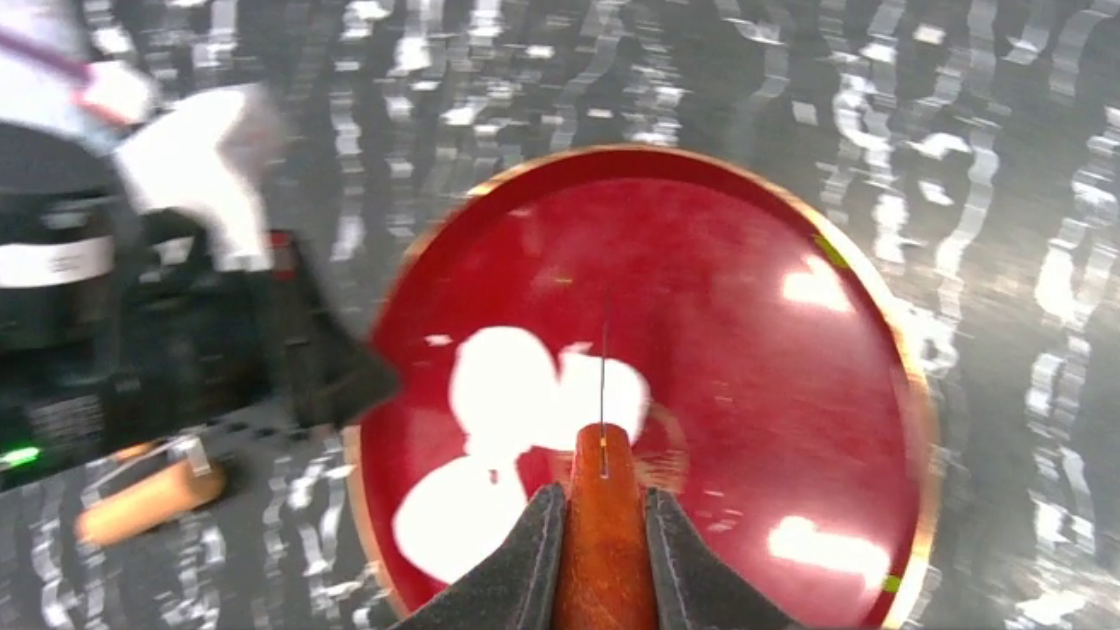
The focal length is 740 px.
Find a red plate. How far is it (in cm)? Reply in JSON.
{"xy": [634, 234], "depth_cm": 37.0}
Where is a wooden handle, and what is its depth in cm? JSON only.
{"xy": [176, 490], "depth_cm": 46.5}
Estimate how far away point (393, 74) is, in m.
0.416
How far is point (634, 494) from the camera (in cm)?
14.0
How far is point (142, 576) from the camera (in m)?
0.525
